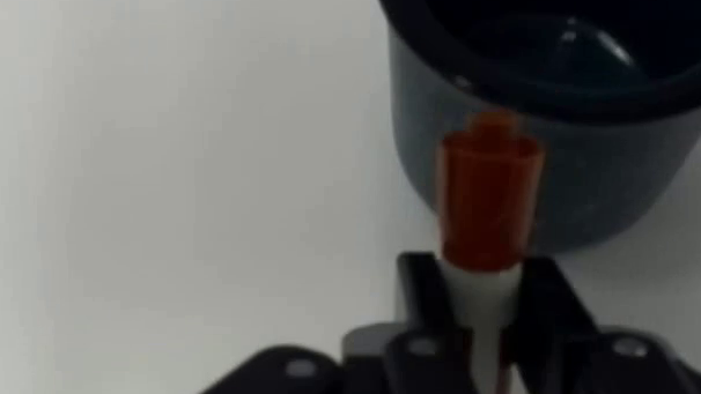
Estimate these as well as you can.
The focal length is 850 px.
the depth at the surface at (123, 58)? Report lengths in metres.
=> about 0.315 metres
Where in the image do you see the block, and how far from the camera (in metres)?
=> I can't see the block here.
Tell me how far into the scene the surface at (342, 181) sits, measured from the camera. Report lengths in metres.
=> about 0.287 metres
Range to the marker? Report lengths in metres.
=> about 0.152 metres
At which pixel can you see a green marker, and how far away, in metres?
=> I can't find the green marker in this picture.
